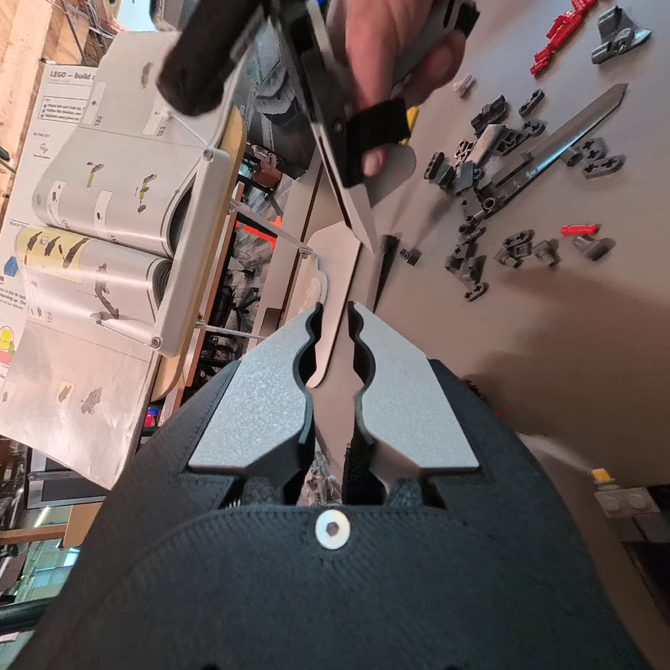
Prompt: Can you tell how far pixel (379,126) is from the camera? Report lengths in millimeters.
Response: About 178 mm

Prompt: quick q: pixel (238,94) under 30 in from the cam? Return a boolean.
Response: True

